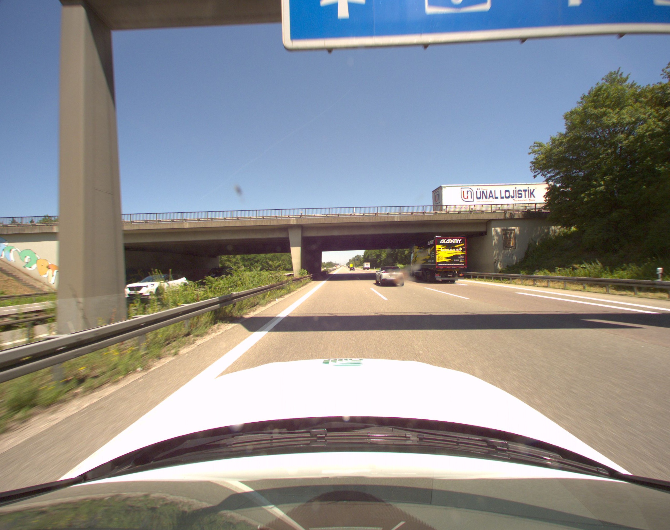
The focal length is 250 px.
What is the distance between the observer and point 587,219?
64.4 feet

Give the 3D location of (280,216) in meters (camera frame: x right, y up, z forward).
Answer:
(-6.25, 4.85, 26.22)

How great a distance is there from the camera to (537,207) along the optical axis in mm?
29482

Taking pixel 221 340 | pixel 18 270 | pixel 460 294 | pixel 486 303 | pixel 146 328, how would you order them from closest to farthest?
pixel 146 328 < pixel 221 340 < pixel 486 303 < pixel 460 294 < pixel 18 270

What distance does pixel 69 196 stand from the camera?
453 cm

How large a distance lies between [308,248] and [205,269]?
86.2 feet

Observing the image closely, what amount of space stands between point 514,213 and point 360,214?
16322mm

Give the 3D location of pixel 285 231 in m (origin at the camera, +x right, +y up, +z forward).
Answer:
(-5.79, 3.39, 26.69)

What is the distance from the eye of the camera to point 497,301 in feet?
34.3

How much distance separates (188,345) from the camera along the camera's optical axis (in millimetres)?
5032

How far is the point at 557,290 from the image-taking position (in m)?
14.6

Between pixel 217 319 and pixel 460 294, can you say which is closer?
pixel 217 319

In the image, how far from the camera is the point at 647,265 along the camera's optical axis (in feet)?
46.5

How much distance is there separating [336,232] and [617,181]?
2245cm

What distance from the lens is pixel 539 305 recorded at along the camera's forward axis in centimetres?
939

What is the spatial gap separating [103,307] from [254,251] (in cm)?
4240

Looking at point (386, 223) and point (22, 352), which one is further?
point (386, 223)

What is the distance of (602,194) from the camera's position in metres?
18.1

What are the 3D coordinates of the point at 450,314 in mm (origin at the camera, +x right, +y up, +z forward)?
(3494, -1569, 7893)

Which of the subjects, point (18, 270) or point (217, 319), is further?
point (18, 270)

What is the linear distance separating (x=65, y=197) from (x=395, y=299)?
10.7 m

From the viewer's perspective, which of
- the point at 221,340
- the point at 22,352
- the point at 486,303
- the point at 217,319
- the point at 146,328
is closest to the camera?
the point at 22,352

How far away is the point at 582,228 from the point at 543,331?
22690 millimetres
